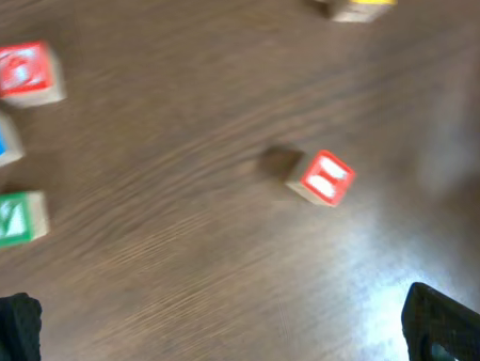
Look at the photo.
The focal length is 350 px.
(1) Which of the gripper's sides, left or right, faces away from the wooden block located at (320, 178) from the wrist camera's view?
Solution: Left
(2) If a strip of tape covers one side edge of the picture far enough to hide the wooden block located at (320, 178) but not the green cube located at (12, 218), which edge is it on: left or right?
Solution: Right
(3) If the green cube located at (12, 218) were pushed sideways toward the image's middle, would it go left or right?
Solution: Right
